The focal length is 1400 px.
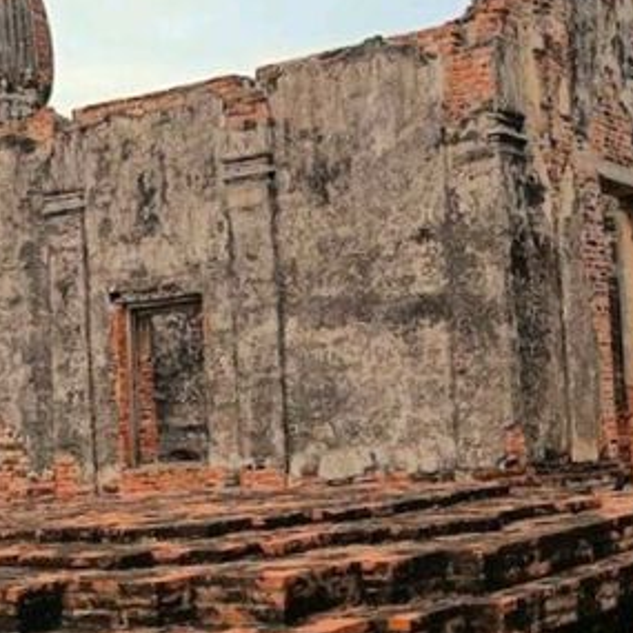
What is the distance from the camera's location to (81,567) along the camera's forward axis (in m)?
4.20

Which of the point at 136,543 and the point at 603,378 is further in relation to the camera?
the point at 603,378

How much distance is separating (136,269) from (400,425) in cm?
260

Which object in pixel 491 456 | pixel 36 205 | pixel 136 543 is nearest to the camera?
pixel 136 543

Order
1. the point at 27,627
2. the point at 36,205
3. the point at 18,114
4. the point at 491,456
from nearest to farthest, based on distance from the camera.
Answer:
the point at 27,627, the point at 491,456, the point at 36,205, the point at 18,114

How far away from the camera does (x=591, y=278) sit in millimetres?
10047

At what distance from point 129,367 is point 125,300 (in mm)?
535

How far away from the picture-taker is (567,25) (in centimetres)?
1010

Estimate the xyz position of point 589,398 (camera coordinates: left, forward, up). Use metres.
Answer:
(-1.94, 9.85, -0.58)

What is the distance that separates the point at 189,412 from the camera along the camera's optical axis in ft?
44.5

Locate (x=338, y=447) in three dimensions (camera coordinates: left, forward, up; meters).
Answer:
(-0.16, 9.90, -0.93)

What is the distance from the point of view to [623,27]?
11005mm

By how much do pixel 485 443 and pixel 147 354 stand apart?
3310 mm

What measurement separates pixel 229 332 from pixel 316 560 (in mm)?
6399

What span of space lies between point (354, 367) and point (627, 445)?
8.32 feet

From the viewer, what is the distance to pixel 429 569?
431cm

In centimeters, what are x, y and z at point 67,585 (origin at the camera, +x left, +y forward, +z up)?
(70, 398, -76)

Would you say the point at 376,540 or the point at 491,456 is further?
the point at 491,456

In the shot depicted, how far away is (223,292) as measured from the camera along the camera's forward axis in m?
10.5

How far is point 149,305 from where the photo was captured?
11022 millimetres

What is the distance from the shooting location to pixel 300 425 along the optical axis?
33.2 ft

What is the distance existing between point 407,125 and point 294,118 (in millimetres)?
981

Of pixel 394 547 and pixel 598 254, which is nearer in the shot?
pixel 394 547
